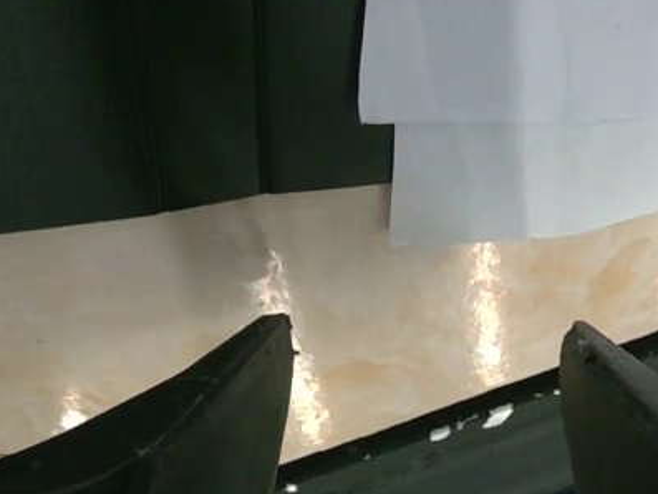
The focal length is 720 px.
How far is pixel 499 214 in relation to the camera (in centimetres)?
16.5

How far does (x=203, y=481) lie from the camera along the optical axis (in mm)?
97

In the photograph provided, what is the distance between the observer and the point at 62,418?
0.170m

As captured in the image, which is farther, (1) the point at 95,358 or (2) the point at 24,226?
(1) the point at 95,358

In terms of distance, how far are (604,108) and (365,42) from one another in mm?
59

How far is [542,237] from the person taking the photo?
174mm

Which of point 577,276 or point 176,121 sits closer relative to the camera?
point 176,121

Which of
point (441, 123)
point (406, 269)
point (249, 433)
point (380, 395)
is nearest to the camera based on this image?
point (249, 433)

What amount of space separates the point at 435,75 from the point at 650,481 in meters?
0.084

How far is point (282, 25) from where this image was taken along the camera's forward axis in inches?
4.97

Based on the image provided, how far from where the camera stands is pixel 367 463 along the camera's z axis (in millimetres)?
205

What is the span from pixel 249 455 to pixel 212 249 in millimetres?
48

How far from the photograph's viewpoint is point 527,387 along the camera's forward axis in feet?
0.682

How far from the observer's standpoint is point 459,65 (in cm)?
13.9

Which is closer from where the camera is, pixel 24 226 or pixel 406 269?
pixel 24 226

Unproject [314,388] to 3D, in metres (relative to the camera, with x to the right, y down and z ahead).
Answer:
(-0.003, 0.036, 0.185)

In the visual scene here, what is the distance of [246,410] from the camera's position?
0.118 metres

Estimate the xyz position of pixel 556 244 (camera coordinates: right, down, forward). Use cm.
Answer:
(5.8, -0.1, 17.6)

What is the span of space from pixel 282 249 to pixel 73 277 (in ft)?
0.136

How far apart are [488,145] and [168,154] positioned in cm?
6.6

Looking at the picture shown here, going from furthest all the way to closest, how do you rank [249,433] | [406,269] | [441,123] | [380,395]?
[380,395], [406,269], [441,123], [249,433]

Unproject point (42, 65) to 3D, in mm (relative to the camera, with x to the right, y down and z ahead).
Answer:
(-46, -29, 122)

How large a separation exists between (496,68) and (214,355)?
7.7cm
